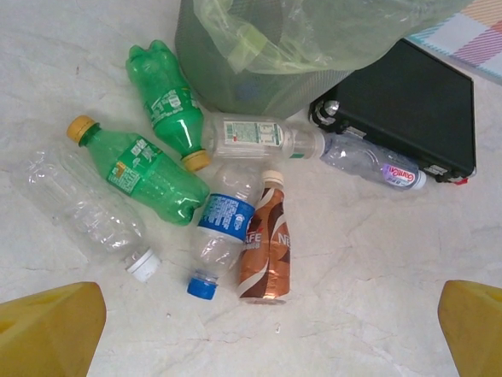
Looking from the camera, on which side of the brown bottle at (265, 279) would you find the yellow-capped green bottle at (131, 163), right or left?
left
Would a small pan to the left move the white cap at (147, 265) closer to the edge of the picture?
no
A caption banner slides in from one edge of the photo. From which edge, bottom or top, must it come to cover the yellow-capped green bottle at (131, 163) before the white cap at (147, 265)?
top
